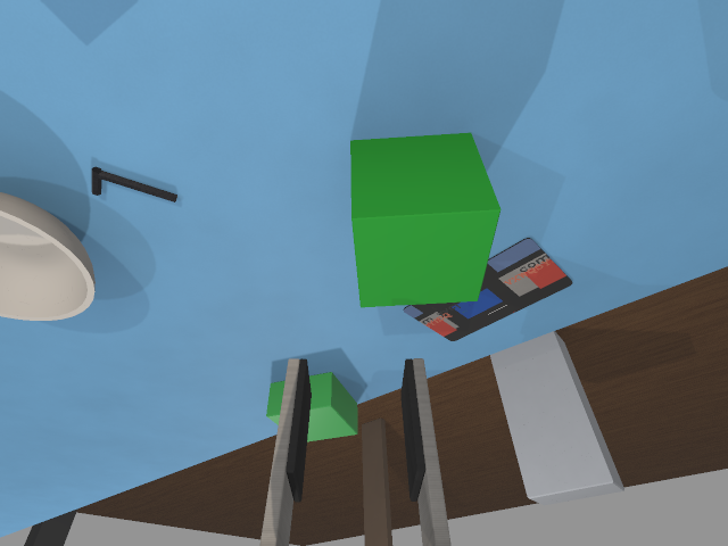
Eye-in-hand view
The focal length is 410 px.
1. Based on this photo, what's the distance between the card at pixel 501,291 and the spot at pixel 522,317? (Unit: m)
~0.036 m
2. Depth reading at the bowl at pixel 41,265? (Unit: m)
It's 0.208 m away.
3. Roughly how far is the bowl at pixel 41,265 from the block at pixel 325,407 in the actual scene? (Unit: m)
About 0.189 m, straight-line.
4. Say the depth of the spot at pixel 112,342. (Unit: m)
0.271 m, roughly.
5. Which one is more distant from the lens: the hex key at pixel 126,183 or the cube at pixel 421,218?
the hex key
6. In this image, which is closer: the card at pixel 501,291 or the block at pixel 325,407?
The card sits closer.
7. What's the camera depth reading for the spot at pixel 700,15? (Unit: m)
About 0.135 m.
